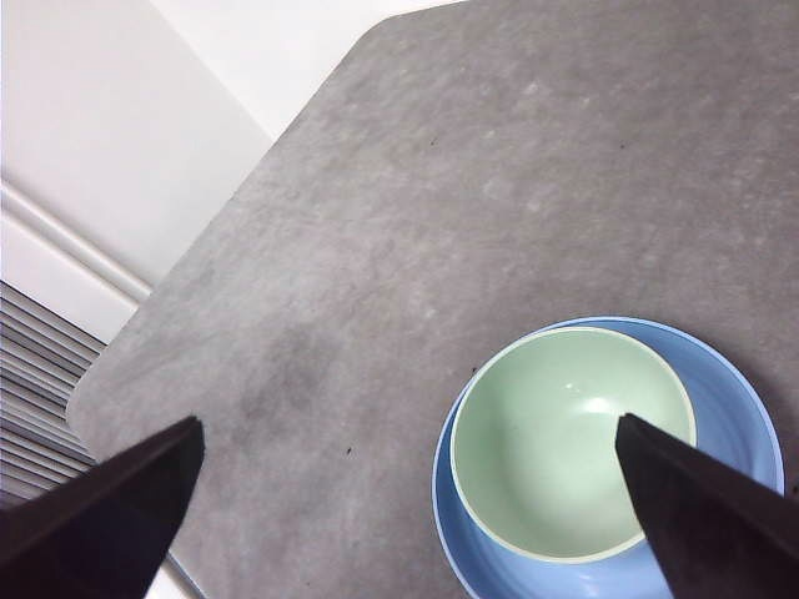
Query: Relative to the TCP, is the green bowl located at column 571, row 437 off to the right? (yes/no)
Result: Yes
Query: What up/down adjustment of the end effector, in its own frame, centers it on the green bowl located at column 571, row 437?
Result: 143 millimetres down
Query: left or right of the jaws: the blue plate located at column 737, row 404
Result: Right
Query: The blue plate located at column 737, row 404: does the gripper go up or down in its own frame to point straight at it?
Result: Down
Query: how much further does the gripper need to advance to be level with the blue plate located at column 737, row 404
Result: 168 millimetres
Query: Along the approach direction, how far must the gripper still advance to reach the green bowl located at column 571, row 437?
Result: 201 millimetres
